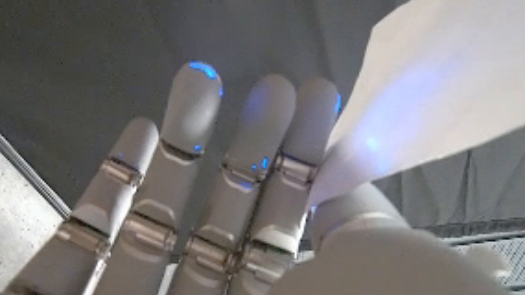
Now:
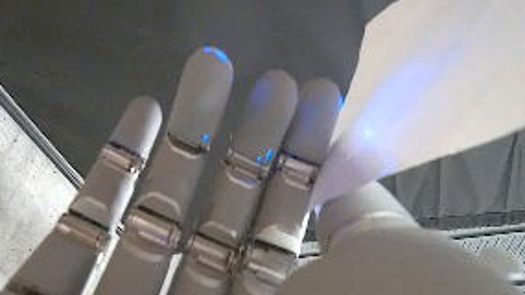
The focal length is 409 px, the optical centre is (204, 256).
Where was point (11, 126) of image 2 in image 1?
out of view
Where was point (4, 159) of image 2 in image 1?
out of view
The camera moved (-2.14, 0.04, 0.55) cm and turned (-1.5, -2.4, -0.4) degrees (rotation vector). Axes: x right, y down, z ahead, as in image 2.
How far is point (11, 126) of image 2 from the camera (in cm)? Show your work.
In image 1: out of view, so can't triangulate
Depth ≈ 82.5 cm
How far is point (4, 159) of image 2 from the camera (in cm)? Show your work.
In image 1: out of view, so can't triangulate
Depth ≈ 80.5 cm
